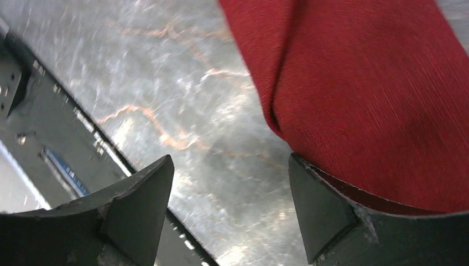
(1) How far must I push the gripper forward so the fingertips line up with the red napkin at pixel (357,63) (centimetres)?
Solution: about 2.9 centimeters
(2) To center the gripper on the red napkin at pixel (357,63), go left or right?
Solution: right
